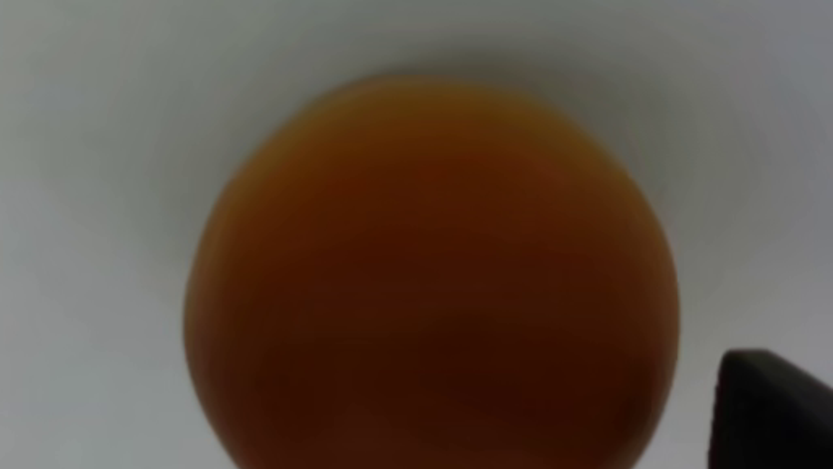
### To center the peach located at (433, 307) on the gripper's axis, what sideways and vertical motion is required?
Right by 0.6in, up by 0.1in.

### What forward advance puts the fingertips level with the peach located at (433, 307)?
0.7in.

